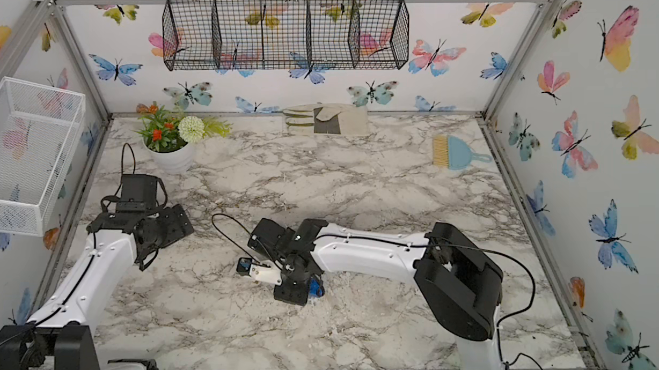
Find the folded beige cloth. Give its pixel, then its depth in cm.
(334, 119), 122.3 cm
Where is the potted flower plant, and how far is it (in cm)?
(169, 138), 98.6 cm
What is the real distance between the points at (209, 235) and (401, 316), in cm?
46.8
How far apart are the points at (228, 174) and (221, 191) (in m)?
0.056
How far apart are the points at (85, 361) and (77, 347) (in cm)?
2.0
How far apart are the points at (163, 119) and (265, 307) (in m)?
0.502
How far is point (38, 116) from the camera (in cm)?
82.4
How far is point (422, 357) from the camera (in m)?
0.812
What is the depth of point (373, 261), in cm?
55.4
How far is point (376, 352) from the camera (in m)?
0.817
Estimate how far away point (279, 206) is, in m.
1.031
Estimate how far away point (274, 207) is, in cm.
102.9
